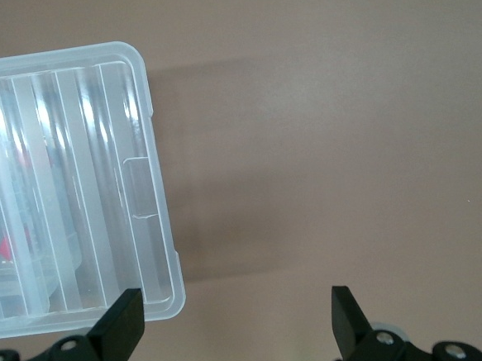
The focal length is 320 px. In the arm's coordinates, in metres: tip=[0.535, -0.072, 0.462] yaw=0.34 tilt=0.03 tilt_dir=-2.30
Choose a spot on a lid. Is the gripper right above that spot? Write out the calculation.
Lid: pixel (81, 228)
Spot straight below the gripper: (257, 176)
Error right in the image ≈ -0.277 m
Error up in the image ≈ -0.062 m
Image right, in the arm's axes = (cos(yaw), sin(yaw)) = (cos(0.34), sin(0.34)) = (0.943, 0.333)
Image up, in the arm's axes = (-sin(yaw), cos(yaw)) = (-0.333, 0.943)
Move = error right × image right + error up × image up = -0.277 × (0.943, 0.333) + (-0.062) × (-0.333, 0.943) = (-0.241, -0.151) m
New position = tip + move = (0.535, -0.072) + (-0.241, -0.151) = (0.294, -0.223) m
Distance to move = √((-0.241)² + (-0.151)²) = 0.284 m
Lined up (within 0.02 m)? 0.284 ≥ 0.02, so no
